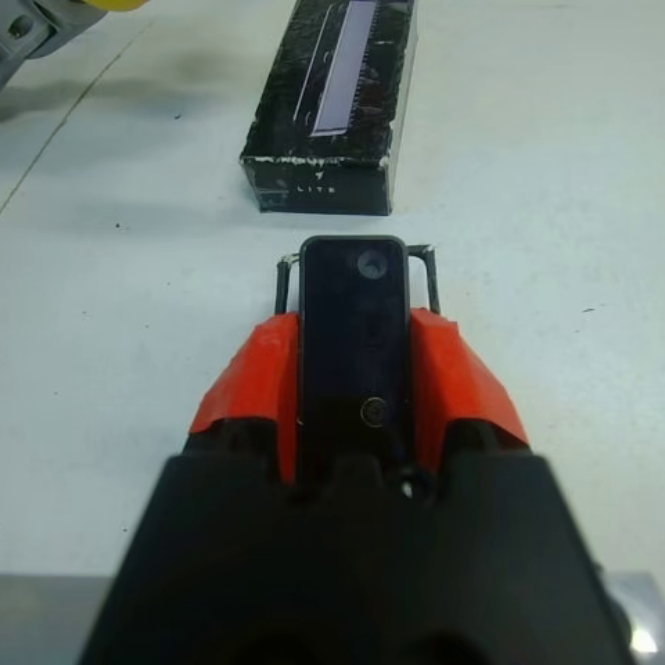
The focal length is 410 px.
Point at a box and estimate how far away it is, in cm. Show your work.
Location: (320, 153)
Endpoints: (263, 93), (401, 115)
Size in pixels = sqrt((401 - 263)^2 + (115 - 93)^2) = 140 px
Real size: about 6.0 cm
Distance from the camera = focal length * real size / size in pixels = 410 * 6.0 / 140 = 17.6 cm
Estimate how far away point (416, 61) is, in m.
0.216
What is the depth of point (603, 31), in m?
0.214
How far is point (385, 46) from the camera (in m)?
0.184
